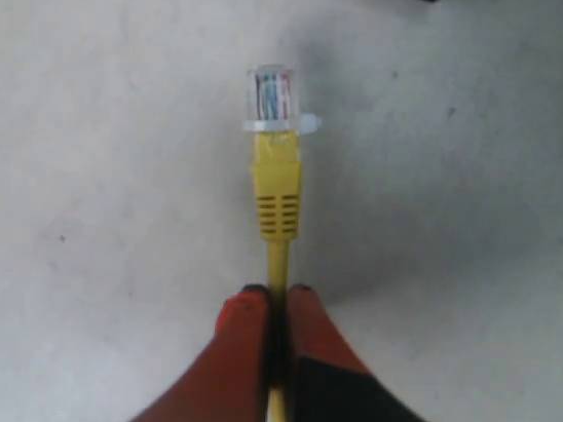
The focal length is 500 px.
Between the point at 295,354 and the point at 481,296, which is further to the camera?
the point at 481,296

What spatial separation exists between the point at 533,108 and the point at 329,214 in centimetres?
6.4

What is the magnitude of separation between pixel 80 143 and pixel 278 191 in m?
0.062

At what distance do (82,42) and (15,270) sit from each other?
65 millimetres

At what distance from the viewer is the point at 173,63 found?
137 mm

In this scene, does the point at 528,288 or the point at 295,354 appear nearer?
the point at 295,354

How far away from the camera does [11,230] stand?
0.452ft

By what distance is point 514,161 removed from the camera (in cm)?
14.2

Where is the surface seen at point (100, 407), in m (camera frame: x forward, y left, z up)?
(0.140, 0.049, -0.053)

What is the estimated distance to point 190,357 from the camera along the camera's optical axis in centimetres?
14.1

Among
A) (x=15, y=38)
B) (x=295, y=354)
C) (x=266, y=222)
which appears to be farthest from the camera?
(x=15, y=38)

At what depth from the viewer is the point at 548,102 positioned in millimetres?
141

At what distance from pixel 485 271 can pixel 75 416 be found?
119 mm

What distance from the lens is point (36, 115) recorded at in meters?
0.137

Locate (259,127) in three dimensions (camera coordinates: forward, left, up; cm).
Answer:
(10.7, 0.5, 1.8)

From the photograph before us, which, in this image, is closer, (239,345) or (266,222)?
(239,345)

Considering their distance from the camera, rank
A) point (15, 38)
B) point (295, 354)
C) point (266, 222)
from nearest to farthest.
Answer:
point (295, 354) < point (266, 222) < point (15, 38)

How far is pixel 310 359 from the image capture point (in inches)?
3.34

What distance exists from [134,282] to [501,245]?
0.334 ft

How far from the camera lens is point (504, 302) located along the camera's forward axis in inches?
5.64

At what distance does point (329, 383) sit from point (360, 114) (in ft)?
0.270

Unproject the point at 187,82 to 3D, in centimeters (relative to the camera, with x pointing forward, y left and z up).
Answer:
(13.7, 2.6, 3.5)

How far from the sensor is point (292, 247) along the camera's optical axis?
140 millimetres
